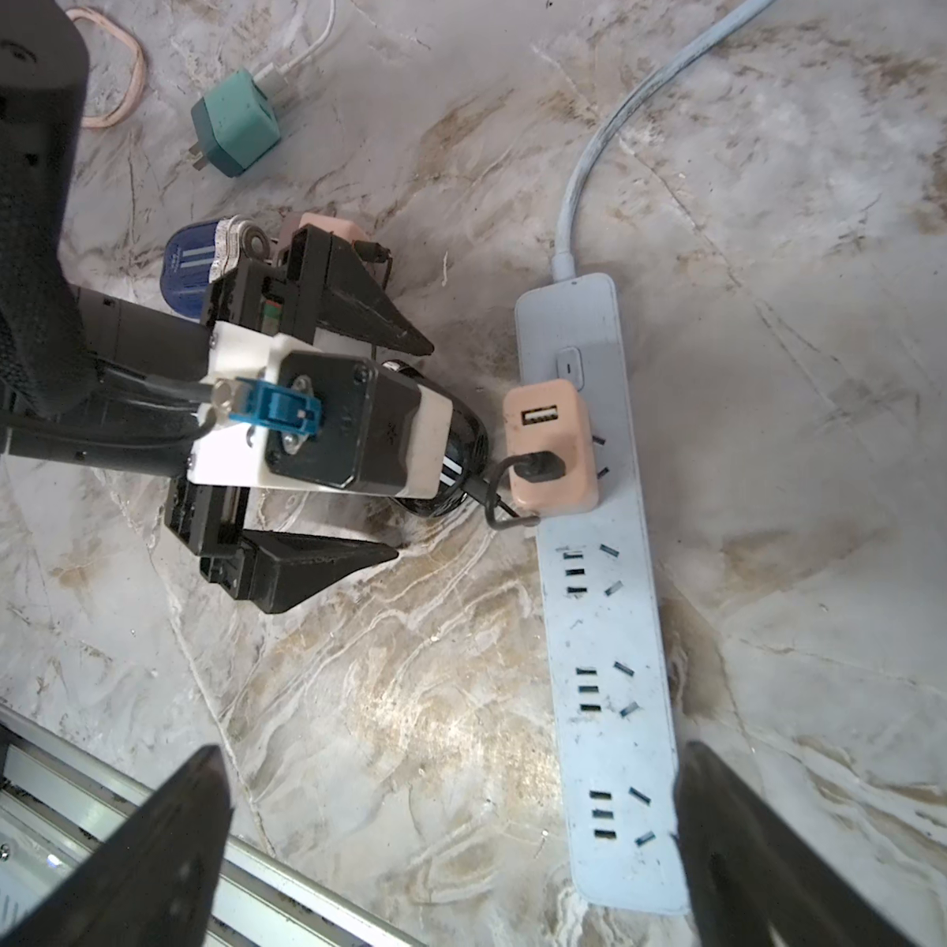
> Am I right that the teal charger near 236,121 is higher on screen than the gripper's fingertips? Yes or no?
Yes.
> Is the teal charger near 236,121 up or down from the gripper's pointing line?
Up.
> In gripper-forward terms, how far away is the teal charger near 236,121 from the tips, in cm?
31.7 cm.
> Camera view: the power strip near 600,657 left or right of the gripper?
Right.
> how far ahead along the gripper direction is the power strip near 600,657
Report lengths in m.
0.091 m.
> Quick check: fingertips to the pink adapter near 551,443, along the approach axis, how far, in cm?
9.9 cm.
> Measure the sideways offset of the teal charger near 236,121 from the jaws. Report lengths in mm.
136 mm left.
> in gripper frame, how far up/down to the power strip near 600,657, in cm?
6.4 cm down.
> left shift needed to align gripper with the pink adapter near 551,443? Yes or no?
No.
